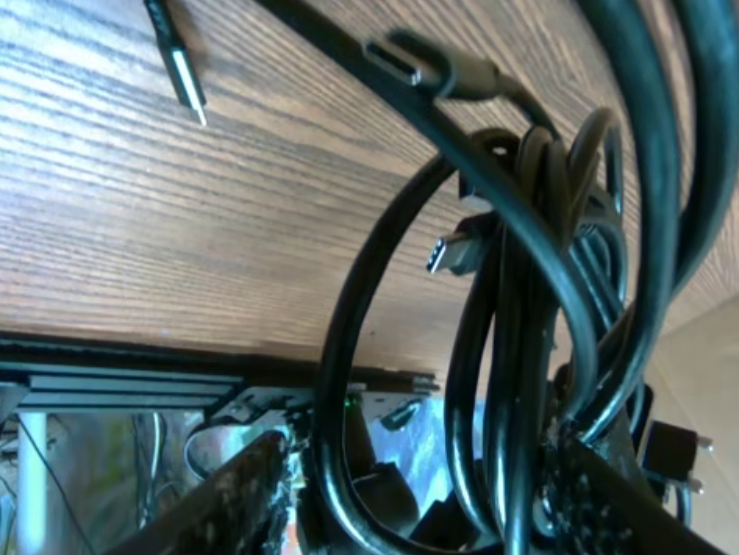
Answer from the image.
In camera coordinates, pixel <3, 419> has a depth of 30.5 cm.
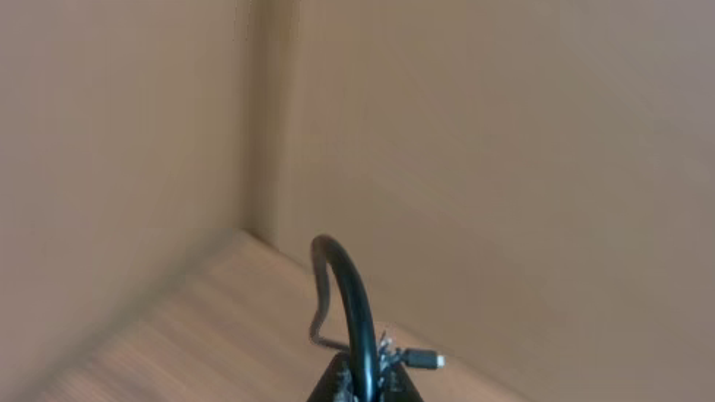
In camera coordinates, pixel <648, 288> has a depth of 44.1 cm.
